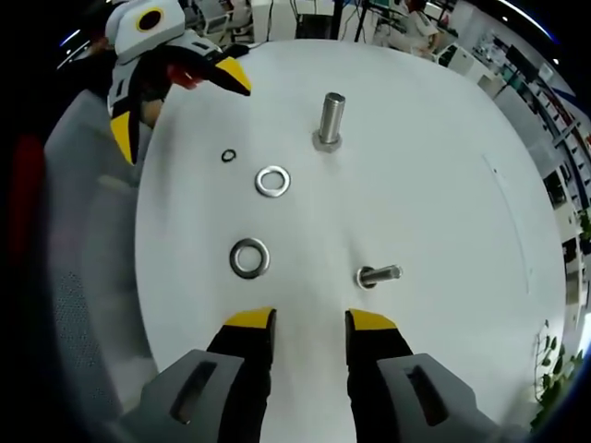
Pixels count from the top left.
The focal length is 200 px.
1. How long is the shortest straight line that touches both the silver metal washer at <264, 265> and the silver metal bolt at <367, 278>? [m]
about 0.075 metres
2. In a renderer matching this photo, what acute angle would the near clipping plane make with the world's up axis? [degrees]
about 70°
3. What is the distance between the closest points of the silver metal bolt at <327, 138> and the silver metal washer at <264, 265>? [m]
about 0.114 metres
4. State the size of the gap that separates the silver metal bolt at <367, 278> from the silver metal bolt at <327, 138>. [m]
about 0.123 metres
